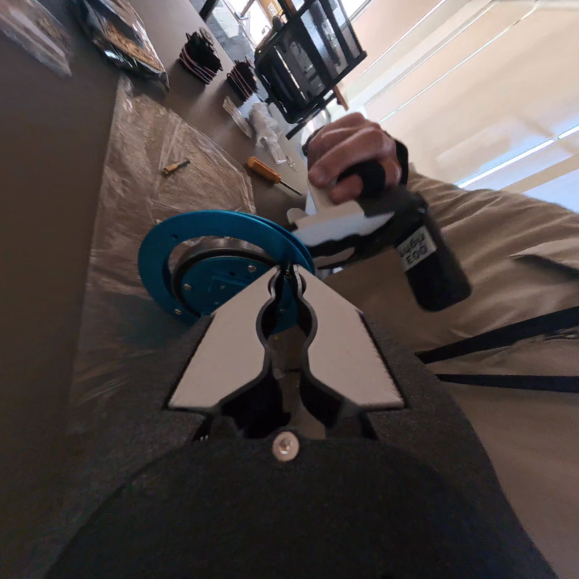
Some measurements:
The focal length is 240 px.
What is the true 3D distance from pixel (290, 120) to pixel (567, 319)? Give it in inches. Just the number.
89
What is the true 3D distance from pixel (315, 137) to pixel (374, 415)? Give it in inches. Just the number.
8
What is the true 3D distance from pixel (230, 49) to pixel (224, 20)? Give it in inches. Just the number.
18
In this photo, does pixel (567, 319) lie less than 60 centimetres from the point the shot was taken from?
Yes.
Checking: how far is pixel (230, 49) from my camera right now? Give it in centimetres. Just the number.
243
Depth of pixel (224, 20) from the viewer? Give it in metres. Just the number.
2.55
